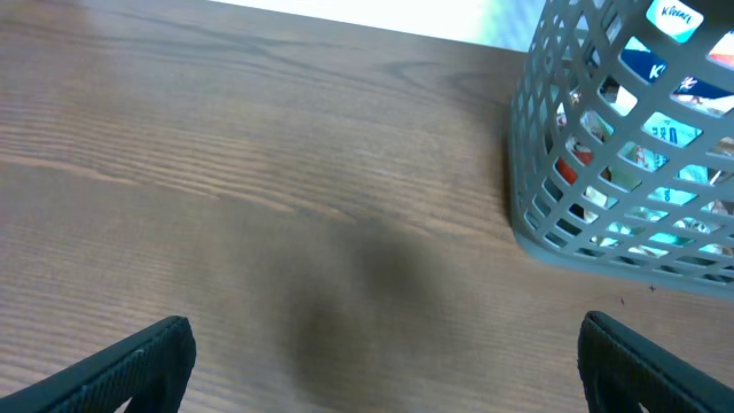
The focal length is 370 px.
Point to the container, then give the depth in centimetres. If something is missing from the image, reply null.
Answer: 607,248, 29.1 cm
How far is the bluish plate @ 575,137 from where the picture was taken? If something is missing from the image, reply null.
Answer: null
